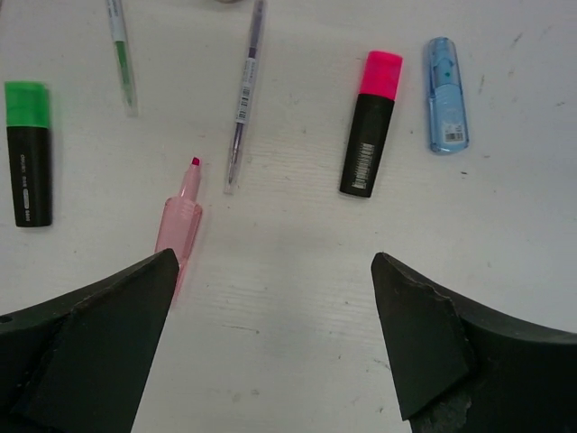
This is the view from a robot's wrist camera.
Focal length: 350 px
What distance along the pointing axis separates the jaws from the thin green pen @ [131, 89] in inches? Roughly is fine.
6 in.

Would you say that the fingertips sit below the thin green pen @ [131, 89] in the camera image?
Yes.

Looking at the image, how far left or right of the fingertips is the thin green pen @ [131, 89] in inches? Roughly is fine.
4 in to the left.

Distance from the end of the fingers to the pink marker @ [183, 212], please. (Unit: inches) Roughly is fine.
5 in.

